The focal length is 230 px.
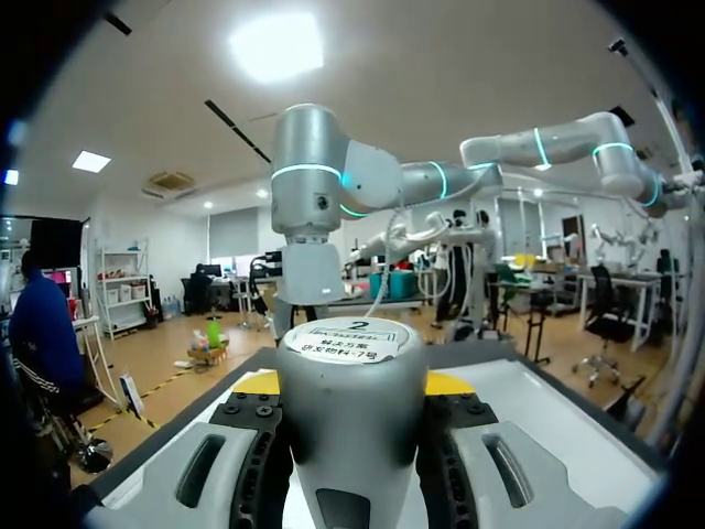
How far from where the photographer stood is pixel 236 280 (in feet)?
15.15

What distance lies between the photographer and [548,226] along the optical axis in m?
3.76

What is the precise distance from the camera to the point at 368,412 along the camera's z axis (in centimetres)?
6.0

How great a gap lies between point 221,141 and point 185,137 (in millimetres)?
513

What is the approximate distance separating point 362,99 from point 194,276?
475.9 cm

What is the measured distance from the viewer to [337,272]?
1.020 feet

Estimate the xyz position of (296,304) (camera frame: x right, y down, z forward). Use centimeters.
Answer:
(-8.2, 4.3, 30.3)

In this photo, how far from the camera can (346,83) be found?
5.390ft

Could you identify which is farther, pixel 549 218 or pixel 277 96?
pixel 549 218

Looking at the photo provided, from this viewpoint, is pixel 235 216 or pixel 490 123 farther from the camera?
pixel 235 216

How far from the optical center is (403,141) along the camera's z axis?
286.8cm

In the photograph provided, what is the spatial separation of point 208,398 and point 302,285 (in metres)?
0.30

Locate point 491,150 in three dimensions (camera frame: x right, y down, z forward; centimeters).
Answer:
(35.2, -32.3, 47.9)

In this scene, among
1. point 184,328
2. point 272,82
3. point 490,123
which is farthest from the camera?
point 184,328

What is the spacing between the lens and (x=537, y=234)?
3.78m

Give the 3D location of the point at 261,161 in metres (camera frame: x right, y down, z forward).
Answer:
(-1.482, -1.711, 3.074)

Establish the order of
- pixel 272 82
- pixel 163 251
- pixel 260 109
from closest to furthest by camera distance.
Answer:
pixel 272 82
pixel 260 109
pixel 163 251

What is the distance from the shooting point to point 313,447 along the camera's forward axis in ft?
0.21

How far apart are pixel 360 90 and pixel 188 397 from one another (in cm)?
315.8

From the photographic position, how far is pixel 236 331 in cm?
332.2

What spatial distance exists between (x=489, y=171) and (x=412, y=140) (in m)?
2.87

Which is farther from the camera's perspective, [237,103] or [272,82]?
[237,103]

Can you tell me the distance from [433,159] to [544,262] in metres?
2.61
